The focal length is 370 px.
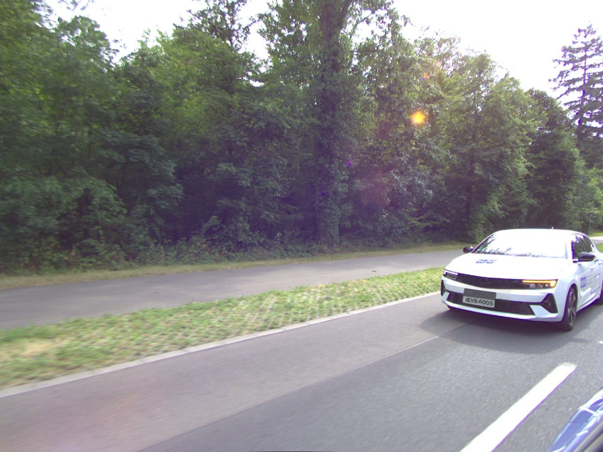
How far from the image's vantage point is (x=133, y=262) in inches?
421

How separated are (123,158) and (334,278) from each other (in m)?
7.41

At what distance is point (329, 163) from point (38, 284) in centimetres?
1142

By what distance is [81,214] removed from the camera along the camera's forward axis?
43.0ft

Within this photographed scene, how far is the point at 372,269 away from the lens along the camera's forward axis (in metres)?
11.2

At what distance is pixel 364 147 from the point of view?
63.6 feet

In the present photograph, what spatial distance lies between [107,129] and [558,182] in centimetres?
3492

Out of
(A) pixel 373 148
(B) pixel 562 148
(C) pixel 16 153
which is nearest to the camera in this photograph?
(C) pixel 16 153

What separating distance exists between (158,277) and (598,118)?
59.8 m

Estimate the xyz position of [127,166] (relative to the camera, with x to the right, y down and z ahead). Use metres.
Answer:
(-6.05, -2.00, 12.80)

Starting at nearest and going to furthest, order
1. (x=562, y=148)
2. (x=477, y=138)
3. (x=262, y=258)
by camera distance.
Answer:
(x=262, y=258)
(x=477, y=138)
(x=562, y=148)

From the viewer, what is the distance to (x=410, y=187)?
18709 millimetres

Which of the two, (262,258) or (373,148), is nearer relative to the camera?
(262,258)

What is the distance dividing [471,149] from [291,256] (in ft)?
44.9

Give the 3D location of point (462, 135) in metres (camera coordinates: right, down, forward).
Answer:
(10.86, -5.91, 25.58)

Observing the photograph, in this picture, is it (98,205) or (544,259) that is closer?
(544,259)

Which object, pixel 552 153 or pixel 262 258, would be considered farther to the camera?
pixel 552 153

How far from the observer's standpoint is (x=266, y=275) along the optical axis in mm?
9551

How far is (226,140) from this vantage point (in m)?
13.1

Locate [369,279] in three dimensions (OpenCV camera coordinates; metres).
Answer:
(1.68, 1.28, 9.35)

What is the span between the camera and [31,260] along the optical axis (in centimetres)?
944

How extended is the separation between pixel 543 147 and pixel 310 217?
27332 millimetres

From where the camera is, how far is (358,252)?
618 inches
